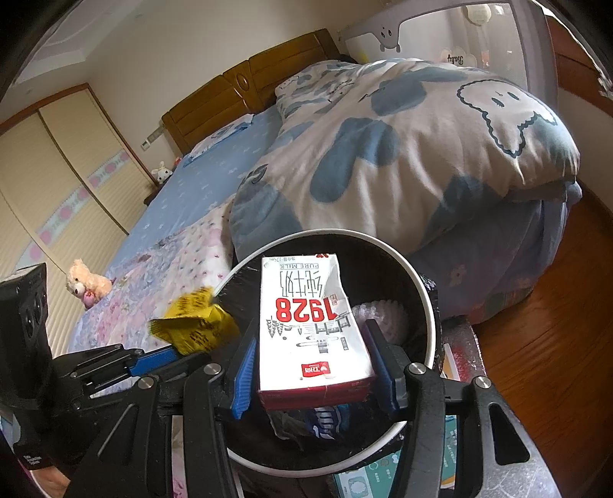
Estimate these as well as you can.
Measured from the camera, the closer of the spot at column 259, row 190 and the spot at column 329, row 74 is the spot at column 259, row 190.
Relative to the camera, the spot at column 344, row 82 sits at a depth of 31.0 inches.
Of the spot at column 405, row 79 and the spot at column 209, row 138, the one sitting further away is the spot at column 209, row 138.
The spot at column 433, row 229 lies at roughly 9.6 inches from the camera.
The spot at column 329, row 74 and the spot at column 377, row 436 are 66.4 inches apart.
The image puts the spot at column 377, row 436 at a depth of 3.9 inches.
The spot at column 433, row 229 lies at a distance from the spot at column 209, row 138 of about 84.1 inches.
